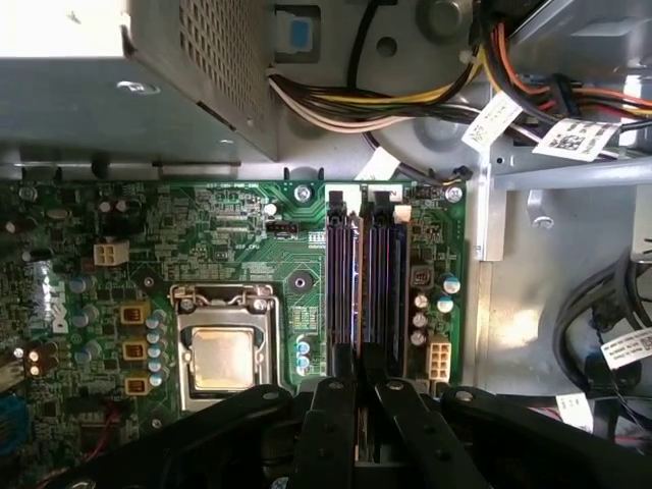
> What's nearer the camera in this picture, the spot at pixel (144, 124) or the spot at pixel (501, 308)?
Looks like the spot at pixel (144, 124).
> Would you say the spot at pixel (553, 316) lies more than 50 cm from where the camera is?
No
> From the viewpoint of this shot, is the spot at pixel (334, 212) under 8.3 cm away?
No
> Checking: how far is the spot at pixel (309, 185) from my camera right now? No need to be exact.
Close to 19 cm.
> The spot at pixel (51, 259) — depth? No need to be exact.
Close to 20 cm.
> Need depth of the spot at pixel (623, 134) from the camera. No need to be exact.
Around 19 cm.
